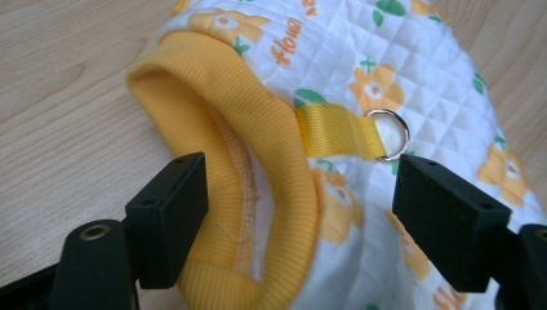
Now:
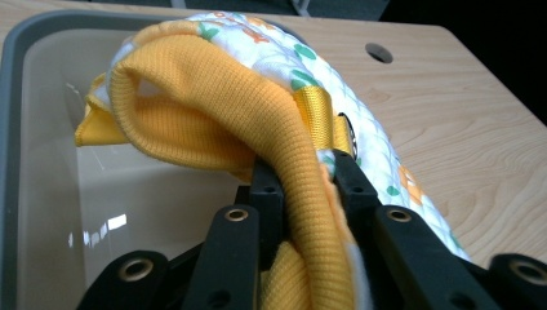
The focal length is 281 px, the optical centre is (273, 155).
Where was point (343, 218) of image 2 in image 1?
moved
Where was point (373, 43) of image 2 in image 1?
out of view
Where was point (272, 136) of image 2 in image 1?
moved
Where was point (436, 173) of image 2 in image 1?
hidden
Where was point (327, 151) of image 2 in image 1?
moved
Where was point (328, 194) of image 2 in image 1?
moved
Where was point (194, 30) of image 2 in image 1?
moved
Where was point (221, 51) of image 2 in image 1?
moved
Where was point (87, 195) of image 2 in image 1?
out of view
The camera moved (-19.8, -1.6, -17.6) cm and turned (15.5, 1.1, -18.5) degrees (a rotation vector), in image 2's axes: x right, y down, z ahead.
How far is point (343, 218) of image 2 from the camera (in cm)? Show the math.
In image 1: it moved, so can't triangulate
Depth ≈ 7.6 cm
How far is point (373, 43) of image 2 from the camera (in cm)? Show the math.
In image 1: out of view, so can't triangulate
Depth ≈ 45.4 cm
